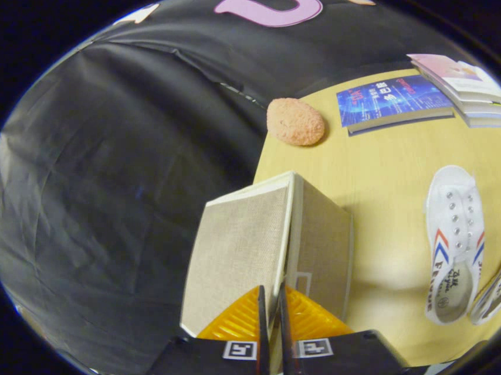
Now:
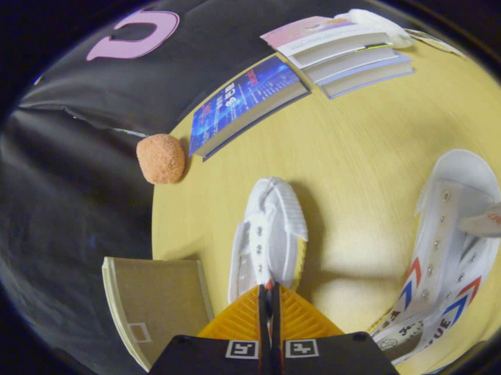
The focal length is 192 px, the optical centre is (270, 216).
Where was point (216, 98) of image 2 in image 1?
[365, 88]
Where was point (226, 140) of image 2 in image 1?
[383, 125]
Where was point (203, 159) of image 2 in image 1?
[349, 134]
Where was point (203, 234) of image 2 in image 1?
[347, 194]
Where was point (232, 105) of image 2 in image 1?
[393, 100]
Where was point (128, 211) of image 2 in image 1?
[224, 163]
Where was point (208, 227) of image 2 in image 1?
[354, 192]
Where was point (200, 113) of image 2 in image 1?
[348, 95]
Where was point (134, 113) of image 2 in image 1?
[254, 73]
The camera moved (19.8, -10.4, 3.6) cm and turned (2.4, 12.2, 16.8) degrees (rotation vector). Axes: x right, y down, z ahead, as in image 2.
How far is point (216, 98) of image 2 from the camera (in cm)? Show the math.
Match in image 1: (365, 88)
Lens distortion: too large to triangulate
Depth by eye: about 39.0 cm
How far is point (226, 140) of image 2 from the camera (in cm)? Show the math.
Match in image 1: (383, 125)
Lens distortion: too large to triangulate
Depth by eye: about 36.3 cm
